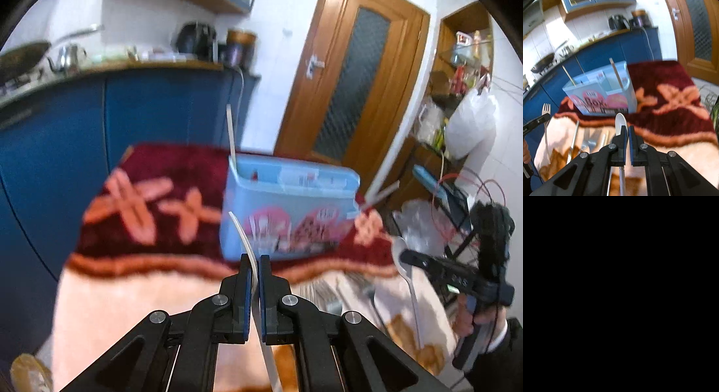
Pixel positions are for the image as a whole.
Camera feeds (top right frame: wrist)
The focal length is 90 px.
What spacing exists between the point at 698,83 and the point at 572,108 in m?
1.445

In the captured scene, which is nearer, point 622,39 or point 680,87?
point 680,87

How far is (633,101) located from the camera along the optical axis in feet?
0.733

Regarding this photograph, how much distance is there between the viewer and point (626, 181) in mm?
109

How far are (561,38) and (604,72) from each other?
1.193 meters

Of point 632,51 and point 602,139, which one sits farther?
point 632,51

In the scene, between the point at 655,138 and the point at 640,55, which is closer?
the point at 655,138

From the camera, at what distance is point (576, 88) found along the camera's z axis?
0.669ft

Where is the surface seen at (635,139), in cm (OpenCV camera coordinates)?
(1.4, 4.2, 8.6)

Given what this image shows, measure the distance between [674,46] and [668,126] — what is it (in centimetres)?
142.5

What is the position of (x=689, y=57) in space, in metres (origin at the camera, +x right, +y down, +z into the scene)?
(0.912, -0.589, 0.923)

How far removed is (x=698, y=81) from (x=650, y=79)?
121.5cm

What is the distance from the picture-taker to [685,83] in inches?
9.03

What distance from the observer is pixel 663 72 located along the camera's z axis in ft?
1.031

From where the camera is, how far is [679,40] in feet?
2.820

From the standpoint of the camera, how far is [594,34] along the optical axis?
42.21 inches

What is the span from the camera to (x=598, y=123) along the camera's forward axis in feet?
0.764
